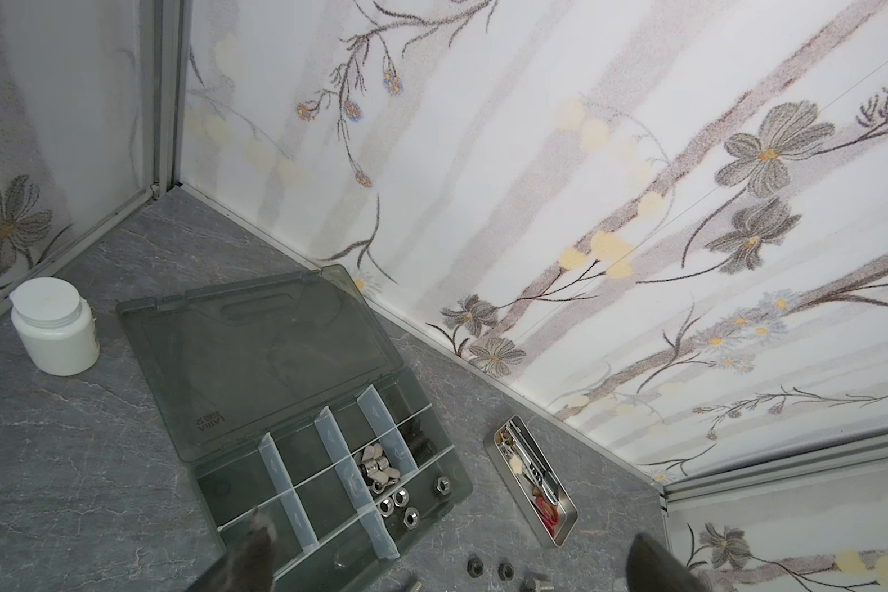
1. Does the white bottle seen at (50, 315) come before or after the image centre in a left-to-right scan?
Before
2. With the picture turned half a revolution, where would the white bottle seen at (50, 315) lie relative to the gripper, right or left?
Right
